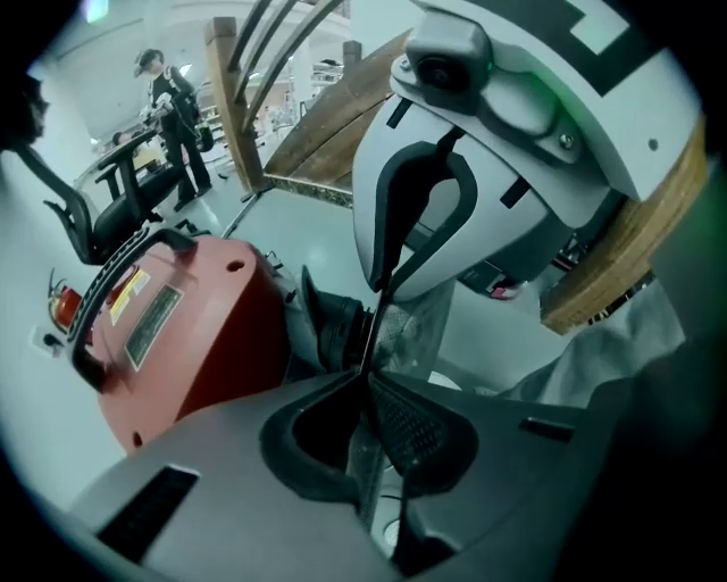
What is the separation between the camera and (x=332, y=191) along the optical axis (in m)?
0.919

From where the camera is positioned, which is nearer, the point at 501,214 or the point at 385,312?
the point at 501,214

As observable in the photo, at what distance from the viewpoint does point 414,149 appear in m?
0.072

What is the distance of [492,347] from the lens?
0.538m

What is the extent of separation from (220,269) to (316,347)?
91mm

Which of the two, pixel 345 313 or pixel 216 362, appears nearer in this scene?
pixel 216 362

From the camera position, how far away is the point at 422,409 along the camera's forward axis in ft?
0.189

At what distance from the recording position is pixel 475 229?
0.074 metres

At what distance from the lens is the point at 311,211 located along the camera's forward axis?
941 mm

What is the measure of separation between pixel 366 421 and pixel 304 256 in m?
0.740

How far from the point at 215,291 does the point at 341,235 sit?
78.6cm

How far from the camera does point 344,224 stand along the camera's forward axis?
2.867 feet

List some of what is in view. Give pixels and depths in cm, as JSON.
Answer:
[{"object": "dust bag", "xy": [407, 339], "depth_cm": 12.3}]

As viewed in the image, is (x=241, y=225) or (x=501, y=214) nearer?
(x=501, y=214)

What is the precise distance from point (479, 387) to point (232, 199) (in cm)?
188.1

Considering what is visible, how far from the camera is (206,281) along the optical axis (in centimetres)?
9.5

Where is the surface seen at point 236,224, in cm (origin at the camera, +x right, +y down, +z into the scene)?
(-77.4, -40.6, 87.6)

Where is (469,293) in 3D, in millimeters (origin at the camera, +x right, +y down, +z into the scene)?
(444, 13, 652)
